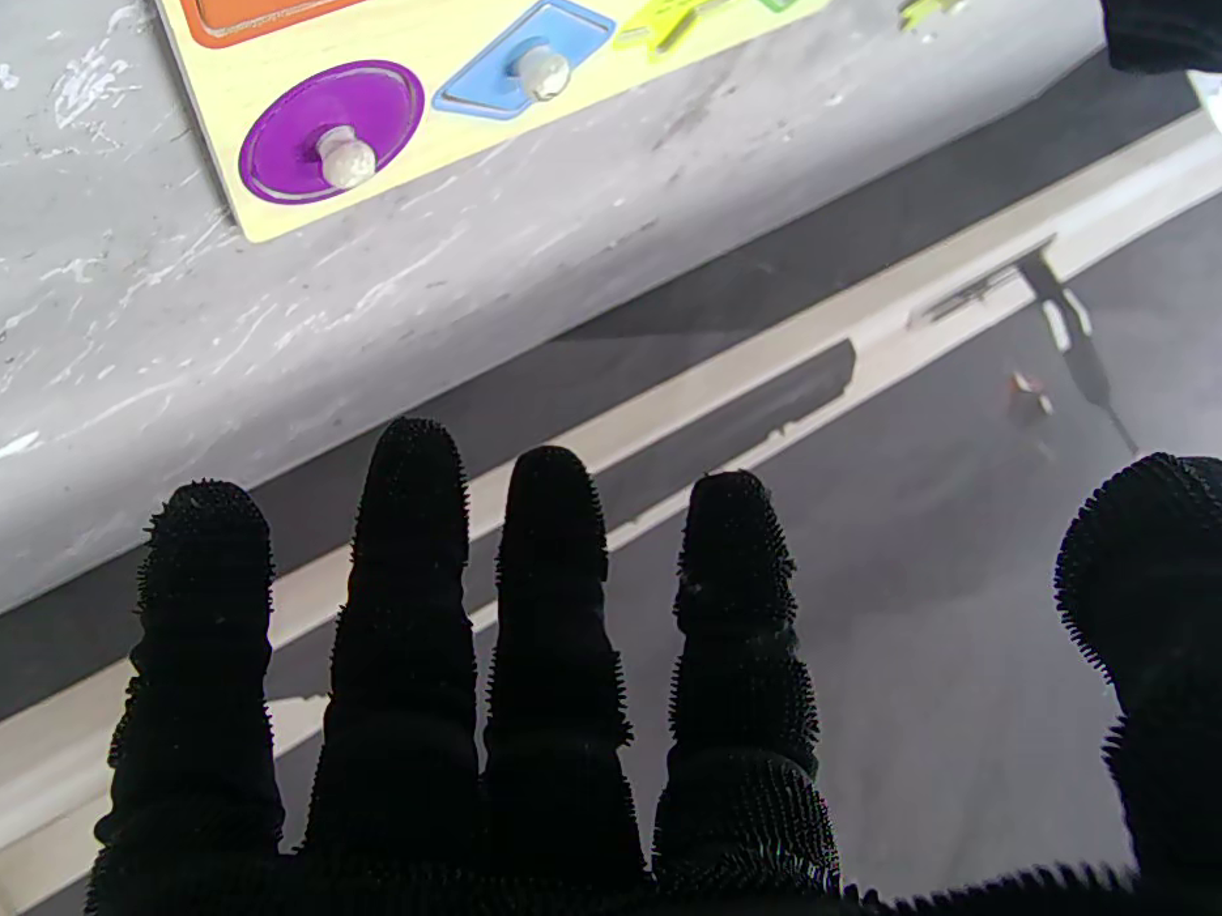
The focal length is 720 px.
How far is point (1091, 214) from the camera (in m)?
0.78
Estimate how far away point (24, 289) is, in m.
0.17
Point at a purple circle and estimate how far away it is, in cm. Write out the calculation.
Location: (366, 97)
Opposite edges: (243, 181), (419, 81)
Size in pixels = √((419 - 243)² + (181 - 81)²) = 202 px
Real size ≈ 4.9 cm
Distance = focal length × real size / size in pixels = 720 × 4.9 / 202 = 17.5 cm
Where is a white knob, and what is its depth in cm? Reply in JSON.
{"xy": [349, 156], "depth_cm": 17.1}
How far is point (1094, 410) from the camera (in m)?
0.74
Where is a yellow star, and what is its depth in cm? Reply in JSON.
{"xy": [651, 22], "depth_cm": 20.9}
